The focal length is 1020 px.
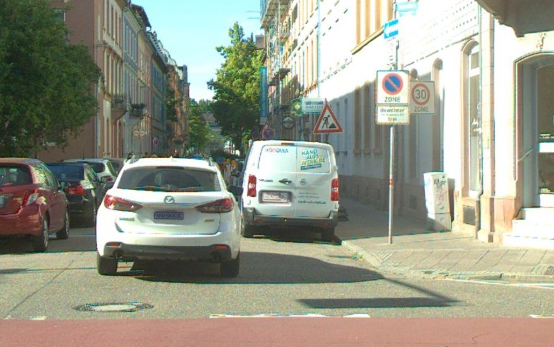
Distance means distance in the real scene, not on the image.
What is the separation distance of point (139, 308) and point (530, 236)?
8.50 m

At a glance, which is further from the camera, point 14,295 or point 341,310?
point 14,295

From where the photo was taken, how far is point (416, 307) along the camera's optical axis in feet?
32.9

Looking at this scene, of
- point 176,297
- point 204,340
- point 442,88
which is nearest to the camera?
point 204,340

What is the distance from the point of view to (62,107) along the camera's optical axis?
1225 inches

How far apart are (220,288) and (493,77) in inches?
306

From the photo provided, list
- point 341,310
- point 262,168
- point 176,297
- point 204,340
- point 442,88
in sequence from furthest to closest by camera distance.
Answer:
point 442,88, point 262,168, point 176,297, point 341,310, point 204,340

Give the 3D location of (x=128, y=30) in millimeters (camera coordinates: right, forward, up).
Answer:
(-11351, 77332, 10371)

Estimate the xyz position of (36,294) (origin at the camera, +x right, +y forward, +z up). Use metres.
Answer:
(-2.60, 11.00, -1.25)

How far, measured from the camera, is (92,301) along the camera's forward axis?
34.6 ft

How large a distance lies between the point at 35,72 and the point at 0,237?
13241mm

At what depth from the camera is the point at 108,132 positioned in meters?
63.6

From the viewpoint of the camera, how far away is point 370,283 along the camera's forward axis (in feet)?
40.7

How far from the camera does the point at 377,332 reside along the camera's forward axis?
8.33 metres

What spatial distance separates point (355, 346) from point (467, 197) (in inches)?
483

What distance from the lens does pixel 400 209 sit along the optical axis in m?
26.2

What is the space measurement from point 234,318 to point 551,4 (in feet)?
31.9

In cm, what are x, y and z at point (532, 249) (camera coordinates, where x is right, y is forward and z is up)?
(400, 1601, -113)

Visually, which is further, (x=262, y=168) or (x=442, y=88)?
(x=442, y=88)

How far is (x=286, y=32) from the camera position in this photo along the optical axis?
6033 cm

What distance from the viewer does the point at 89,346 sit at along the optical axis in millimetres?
7795

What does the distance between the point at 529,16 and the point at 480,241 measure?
371 centimetres

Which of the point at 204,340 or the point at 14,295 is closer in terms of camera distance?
the point at 204,340
